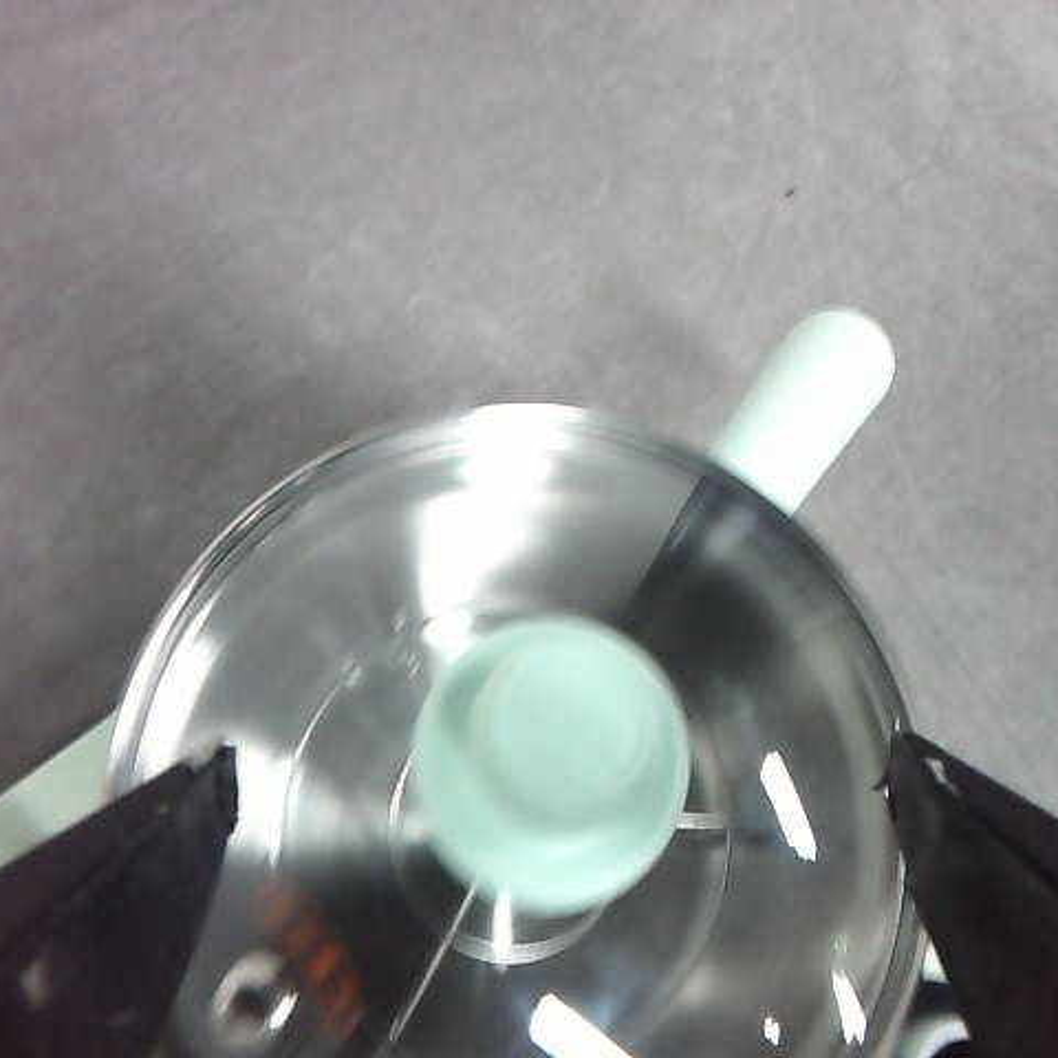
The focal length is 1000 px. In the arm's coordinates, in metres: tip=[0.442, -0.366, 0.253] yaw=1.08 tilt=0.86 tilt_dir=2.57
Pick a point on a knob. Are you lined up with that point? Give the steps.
Knob: at (552, 761)
Going straight down, the gripper lands at: (547, 842)
Offset right in the picture ≈ 0.000 m
Offset up in the picture ≈ 0.010 m
Picture right, in the arm's axes = (cos(yaw), sin(yaw)) = (cos(1.08), sin(1.08)) = (0.471, 0.882)
Picture up, in the arm's axes = (-sin(yaw), cos(yaw)) = (-0.882, 0.471)
Move = offset right × picture right + offset up × picture up = 0.000 × (0.471, 0.882) + 0.010 × (-0.882, 0.471) = (-0.009, 0.005) m
Goal = tip + move = (0.442, -0.366) + (-0.009, 0.005) = (0.433, -0.361) m
Length of the move = √((-0.009)² + 0.005²) = 0.010 m
Lined up (within 0.02 m)? 0.010 < 0.02, so yes
